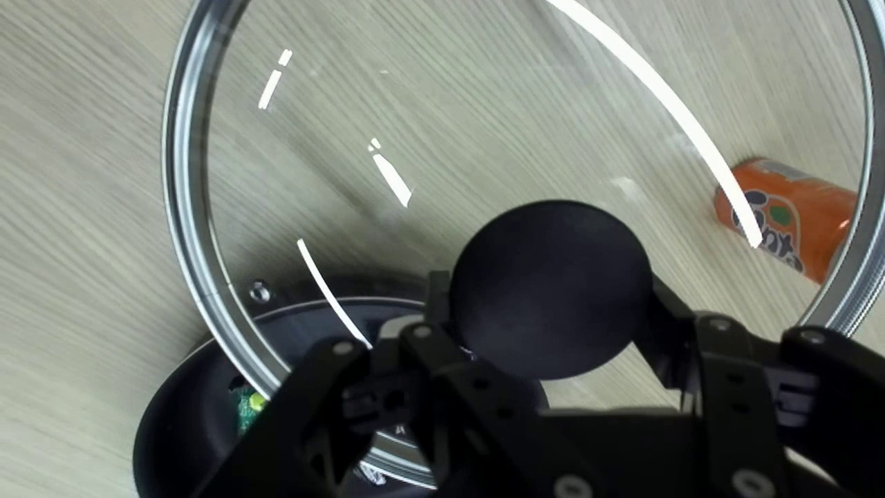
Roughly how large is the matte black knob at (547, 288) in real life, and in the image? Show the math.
True size ≈ 5.7 cm
Edge pixels: (454, 268), (646, 311)
Apparent size = √((646 - 454)² + (311 - 268)²) = 197 px
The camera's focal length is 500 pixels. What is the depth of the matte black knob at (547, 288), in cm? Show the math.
Distance from the camera = focal length × true size / apparent size = 500 × 5.7 / 197 = 14.5 cm
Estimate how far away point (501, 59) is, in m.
0.303
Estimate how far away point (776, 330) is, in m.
0.453
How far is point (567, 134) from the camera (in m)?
0.332
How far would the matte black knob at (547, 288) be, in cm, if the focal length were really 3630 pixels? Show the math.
Distance from the camera = focal length × true size / apparent size = 3630 × 5.7 / 197 = 105.0 cm
